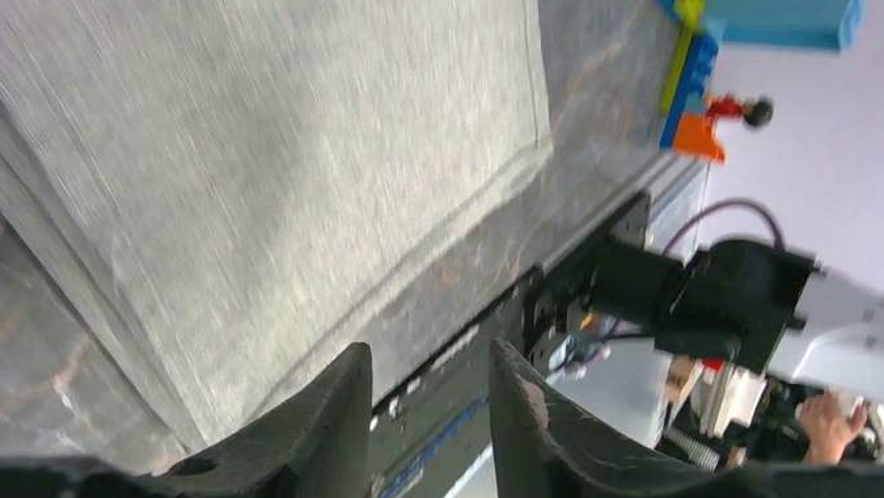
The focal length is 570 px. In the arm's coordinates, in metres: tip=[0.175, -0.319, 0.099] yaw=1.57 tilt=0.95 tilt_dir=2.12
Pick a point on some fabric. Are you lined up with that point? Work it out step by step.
Fabric: at (239, 131)
Going straight down, the gripper lands at: (233, 264)
Offset right in the picture ~ 0.009 m
Offset up in the picture ~ 0.046 m
Picture right, in the arm's axes = (cos(yaw), sin(yaw)) = (cos(1.57), sin(1.57)) = (0.001, 1.000)
Picture up, in the arm's axes = (-sin(yaw), cos(yaw)) = (-1.000, 0.001)
Move = offset right * picture right + offset up * picture up = 0.009 * (0.001, 1.000) + 0.046 * (-1.000, 0.001) = (-0.046, 0.009) m
Goal = tip + move = (0.175, -0.319) + (-0.046, 0.009) = (0.129, -0.310) m
Length of the move = sqrt((-0.046)**2 + 0.009**2) = 0.047 m
Lined up (within 0.02 m)? 0.047 >= 0.02, so no
